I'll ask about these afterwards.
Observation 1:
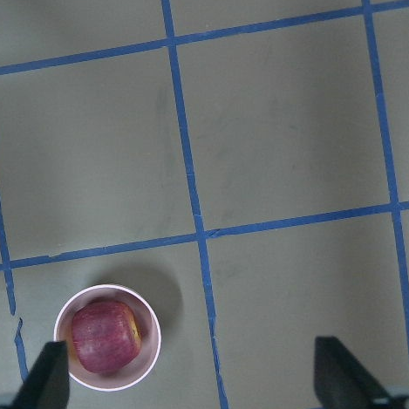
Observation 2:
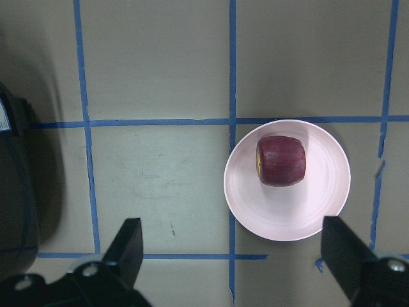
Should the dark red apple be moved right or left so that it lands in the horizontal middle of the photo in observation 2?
left

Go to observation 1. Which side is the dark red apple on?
left

